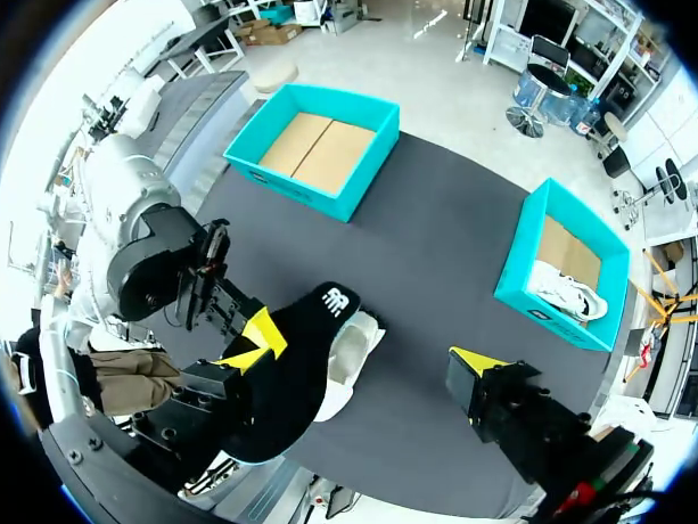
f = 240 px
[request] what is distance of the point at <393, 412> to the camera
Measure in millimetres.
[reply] roughly 480 mm
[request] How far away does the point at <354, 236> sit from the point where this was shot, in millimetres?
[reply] roughly 575 mm
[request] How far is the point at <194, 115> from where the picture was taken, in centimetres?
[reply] roughly 84.7 cm
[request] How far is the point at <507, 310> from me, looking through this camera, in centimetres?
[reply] roughly 48.0 cm
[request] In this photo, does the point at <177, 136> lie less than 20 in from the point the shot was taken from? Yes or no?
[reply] no
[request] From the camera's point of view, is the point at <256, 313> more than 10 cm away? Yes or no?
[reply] yes
